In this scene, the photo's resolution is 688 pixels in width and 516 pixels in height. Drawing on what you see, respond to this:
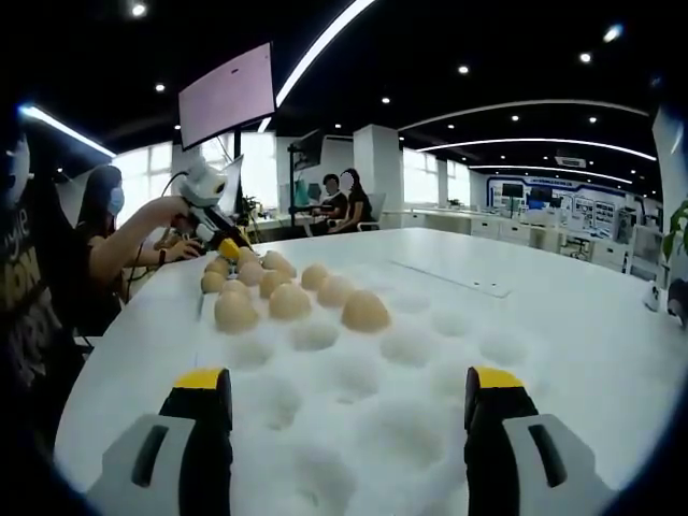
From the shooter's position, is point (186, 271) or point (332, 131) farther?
point (332, 131)

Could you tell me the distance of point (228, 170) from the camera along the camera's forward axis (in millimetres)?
863

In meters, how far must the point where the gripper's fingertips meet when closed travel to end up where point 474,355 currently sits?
0.08

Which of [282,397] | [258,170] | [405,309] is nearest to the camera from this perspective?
[282,397]

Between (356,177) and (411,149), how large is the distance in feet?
14.19

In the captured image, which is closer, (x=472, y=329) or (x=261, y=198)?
(x=472, y=329)

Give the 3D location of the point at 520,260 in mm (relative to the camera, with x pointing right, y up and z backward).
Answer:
(486, 18, -502)

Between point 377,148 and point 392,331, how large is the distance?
15.285 ft

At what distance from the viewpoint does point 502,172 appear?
5680 millimetres

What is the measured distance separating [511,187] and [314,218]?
16.356 ft

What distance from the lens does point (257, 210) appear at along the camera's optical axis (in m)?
3.42

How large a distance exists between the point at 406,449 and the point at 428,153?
6.91 metres

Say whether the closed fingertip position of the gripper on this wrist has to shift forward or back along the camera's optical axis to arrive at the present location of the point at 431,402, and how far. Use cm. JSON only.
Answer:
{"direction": "back", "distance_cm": 2.6}

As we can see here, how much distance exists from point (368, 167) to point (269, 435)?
4712 millimetres

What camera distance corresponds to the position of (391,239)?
83.4cm

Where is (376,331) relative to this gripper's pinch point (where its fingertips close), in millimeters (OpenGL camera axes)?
(13, 3, -53)

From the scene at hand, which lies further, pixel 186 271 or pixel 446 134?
pixel 446 134

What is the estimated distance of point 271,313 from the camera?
205 millimetres

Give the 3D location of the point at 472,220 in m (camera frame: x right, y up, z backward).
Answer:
(1.586, 0.589, -2.539)

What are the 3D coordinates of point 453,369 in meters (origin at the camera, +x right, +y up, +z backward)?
(0.069, -0.067, -0.126)

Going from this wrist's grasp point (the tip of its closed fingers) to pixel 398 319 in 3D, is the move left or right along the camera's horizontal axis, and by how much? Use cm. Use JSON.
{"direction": "right", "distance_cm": 3.4}

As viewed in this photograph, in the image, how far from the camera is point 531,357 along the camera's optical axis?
11.9 centimetres

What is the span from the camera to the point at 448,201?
230.40 inches

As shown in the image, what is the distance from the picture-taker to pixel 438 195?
6.03 m

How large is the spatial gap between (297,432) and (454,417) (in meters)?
0.08

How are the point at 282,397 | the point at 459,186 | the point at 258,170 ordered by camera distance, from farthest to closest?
the point at 459,186 → the point at 258,170 → the point at 282,397

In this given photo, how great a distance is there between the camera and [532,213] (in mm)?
1820
